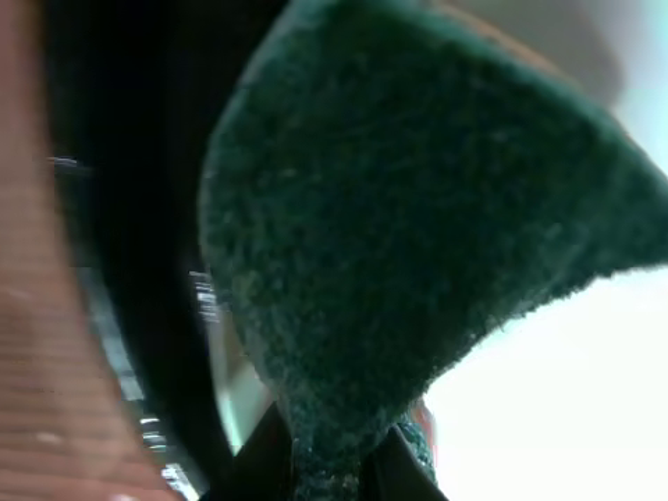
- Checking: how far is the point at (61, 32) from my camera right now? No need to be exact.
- 9 cm
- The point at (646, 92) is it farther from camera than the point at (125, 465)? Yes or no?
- No
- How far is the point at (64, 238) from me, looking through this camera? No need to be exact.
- 11 cm
